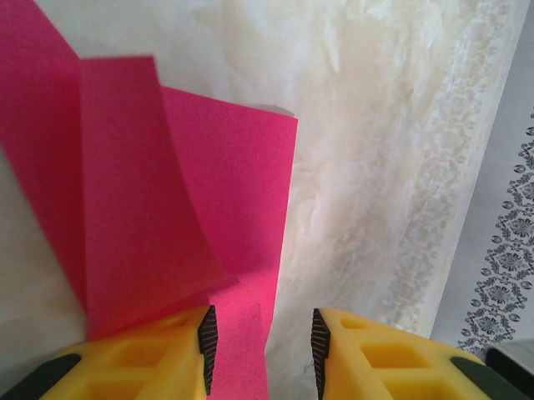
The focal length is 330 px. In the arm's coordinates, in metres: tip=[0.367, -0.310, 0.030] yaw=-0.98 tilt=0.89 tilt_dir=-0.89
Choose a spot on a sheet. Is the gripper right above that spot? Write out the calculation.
Sheet: pixel (167, 208)
Where the gripper would land: (230, 303)
Gap right in the picture ≈ -0.018 m
Gap up in the picture ≈ 0.037 m
Picture right, in the arm's axes = (cos(yaw), sin(yaw)) = (cos(-0.98), sin(-0.98)) = (0.557, -0.830)
Picture up, in the arm's axes = (-sin(yaw), cos(yaw)) = (0.830, 0.557)
Move = gap right × picture right + gap up × picture up = -0.018 × (0.557, -0.830) + 0.037 × (0.830, 0.557) = (0.021, 0.036) m
Target = tip + move = (0.367, -0.310) + (0.021, 0.036) = (0.388, -0.274) m
Distance to move = √(0.021² + 0.036²) = 0.042 m
Lined up (within 0.02 m)? 0.042 ≥ 0.02, so no
